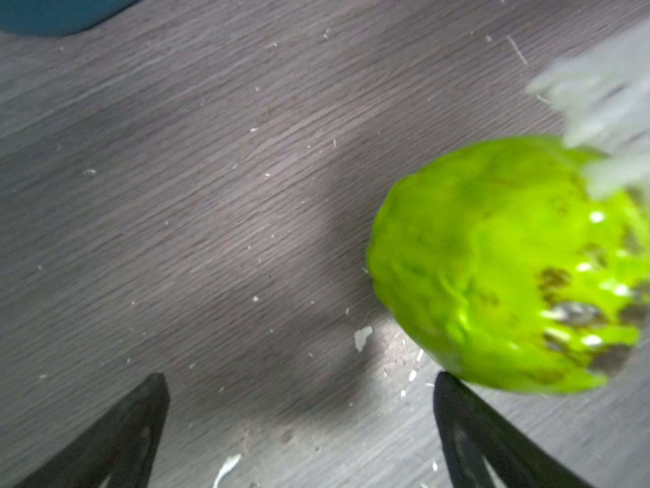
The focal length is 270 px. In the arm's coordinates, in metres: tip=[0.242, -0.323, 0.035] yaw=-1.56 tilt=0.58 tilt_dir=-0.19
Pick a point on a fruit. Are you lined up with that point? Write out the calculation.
Fruit: pixel (514, 266)
Spot straight below the gripper: (289, 368)
Error right in the picture ~ 0.042 m
Error up in the picture ~ 0.041 m
Picture right, in the arm's axes = (cos(yaw), sin(yaw)) = (cos(-1.56), sin(-1.56)) = (0.011, -1.000)
Picture up, in the arm's axes = (-sin(yaw), cos(yaw)) = (1.000, 0.011)
Move = error right * picture right + error up * picture up = 0.042 * (0.011, -1.000) + 0.041 * (1.000, 0.011) = (0.041, -0.042) m
Goal = tip + move = (0.242, -0.323) + (0.041, -0.042) = (0.283, -0.365) m
Distance to move = sqrt(0.041**2 + (-0.042)**2) = 0.059 m
Lined up (within 0.02 m)? 0.059 >= 0.02, so no
